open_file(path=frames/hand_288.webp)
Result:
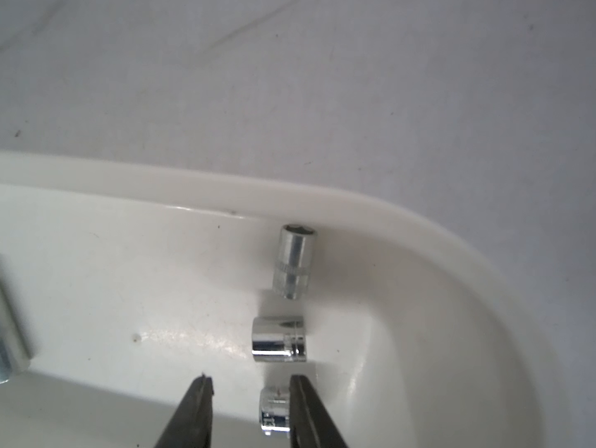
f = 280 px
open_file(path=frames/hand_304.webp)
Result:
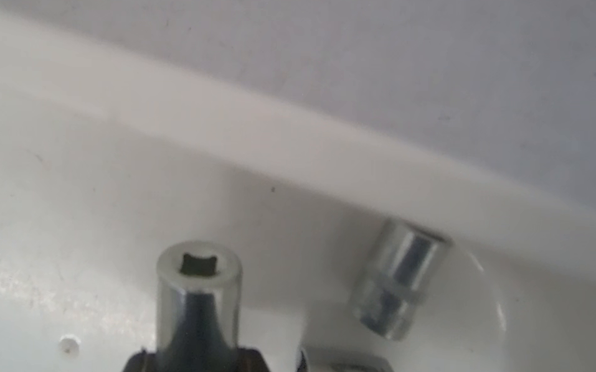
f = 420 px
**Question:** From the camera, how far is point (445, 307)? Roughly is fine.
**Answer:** From the lens, point (445, 307) is about 119 mm away.

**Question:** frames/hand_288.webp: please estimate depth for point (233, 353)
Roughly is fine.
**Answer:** In camera coordinates, point (233, 353) has a depth of 121 mm.

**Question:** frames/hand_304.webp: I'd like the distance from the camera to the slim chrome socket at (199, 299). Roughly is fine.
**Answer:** The slim chrome socket at (199, 299) appears at a camera distance of 76 mm.

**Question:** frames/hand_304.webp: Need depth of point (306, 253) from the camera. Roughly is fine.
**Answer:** Along the camera's viewing axis, point (306, 253) is 109 mm out.

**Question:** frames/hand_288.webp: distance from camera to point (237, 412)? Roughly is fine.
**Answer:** The range from the camera to point (237, 412) is 128 mm.

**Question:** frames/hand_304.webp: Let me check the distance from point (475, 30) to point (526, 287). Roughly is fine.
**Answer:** The straight-line distance between point (475, 30) and point (526, 287) is 59 mm.

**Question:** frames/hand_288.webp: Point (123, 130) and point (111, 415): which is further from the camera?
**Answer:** Out of point (123, 130) and point (111, 415), the one further from the camera is point (111, 415).

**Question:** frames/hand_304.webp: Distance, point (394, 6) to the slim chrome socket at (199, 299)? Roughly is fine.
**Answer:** The real-world distance between point (394, 6) and the slim chrome socket at (199, 299) is approximately 72 mm.

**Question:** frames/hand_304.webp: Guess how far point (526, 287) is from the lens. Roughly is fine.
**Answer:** Along the camera's viewing axis, point (526, 287) is 120 mm out.

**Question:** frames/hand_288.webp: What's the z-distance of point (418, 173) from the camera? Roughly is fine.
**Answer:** The scene depth at point (418, 173) is 108 mm.

